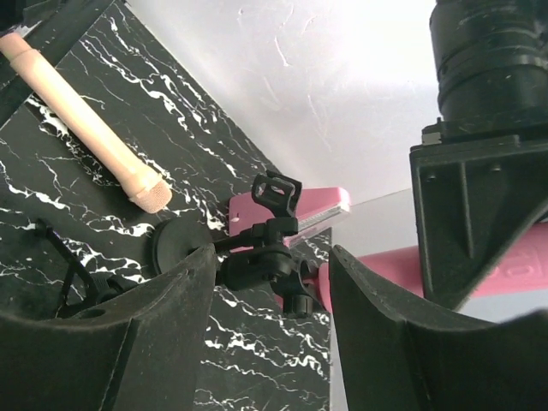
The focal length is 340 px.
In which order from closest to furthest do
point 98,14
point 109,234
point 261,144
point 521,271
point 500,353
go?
point 500,353, point 521,271, point 109,234, point 98,14, point 261,144

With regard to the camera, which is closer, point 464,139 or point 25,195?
point 464,139

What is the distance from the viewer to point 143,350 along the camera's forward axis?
2.72 inches

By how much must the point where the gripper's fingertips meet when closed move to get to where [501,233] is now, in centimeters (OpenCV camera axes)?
(11.2, -0.8, 1.3)

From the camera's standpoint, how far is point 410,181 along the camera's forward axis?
0.844 m

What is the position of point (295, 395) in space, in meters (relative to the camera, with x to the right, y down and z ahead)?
(0.039, 0.335, 0.601)

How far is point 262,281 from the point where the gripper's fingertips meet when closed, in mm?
38

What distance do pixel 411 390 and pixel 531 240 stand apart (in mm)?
147

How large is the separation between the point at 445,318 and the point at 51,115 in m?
0.436

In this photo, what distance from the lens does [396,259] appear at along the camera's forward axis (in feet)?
0.623

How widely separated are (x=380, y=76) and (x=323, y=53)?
118 millimetres

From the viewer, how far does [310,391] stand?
64.2cm

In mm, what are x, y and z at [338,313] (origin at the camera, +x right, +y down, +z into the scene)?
(24, 39, 125)

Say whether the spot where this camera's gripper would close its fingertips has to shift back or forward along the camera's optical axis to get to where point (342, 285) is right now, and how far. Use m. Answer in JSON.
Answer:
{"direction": "back", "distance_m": 0.032}

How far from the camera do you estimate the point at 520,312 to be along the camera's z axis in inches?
23.55

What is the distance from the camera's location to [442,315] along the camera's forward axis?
0.073m

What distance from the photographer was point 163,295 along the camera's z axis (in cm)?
8.9

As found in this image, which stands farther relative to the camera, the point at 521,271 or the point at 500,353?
the point at 521,271

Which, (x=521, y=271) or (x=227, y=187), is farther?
(x=227, y=187)

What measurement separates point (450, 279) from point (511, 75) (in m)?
0.117

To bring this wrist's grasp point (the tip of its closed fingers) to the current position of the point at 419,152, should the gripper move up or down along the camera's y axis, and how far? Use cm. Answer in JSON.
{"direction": "up", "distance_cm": 4.9}

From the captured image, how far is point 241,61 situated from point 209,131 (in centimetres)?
15.0

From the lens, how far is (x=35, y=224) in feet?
1.083

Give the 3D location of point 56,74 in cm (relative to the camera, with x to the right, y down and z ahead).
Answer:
(-23.8, -14.7, 36.2)

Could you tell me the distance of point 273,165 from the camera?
2.527 ft

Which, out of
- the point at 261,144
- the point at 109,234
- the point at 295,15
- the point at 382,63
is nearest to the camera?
the point at 109,234

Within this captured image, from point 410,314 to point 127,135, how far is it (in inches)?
18.04
